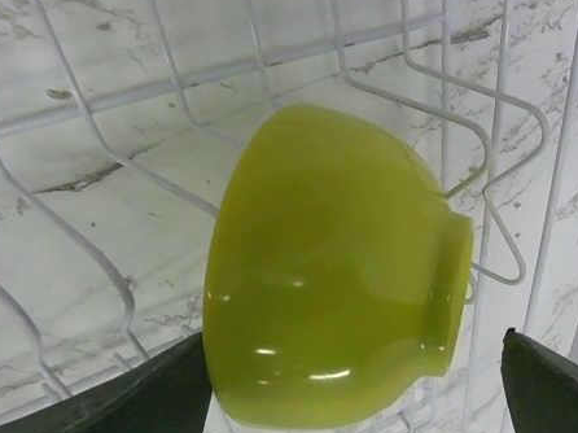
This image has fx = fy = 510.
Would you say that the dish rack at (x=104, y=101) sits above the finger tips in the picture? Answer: Yes.
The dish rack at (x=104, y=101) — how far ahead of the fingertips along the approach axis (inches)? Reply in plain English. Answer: The forward distance from the fingertips along the gripper's pointing direction to the dish rack at (x=104, y=101) is 3.3 in.
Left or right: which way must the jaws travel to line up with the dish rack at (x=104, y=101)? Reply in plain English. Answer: Relative to the gripper, the dish rack at (x=104, y=101) is on the left.
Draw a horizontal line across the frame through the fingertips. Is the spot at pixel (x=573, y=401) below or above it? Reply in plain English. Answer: In the frame, the spot at pixel (x=573, y=401) is below the fingertips.
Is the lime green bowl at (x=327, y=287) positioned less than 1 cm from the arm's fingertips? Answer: No
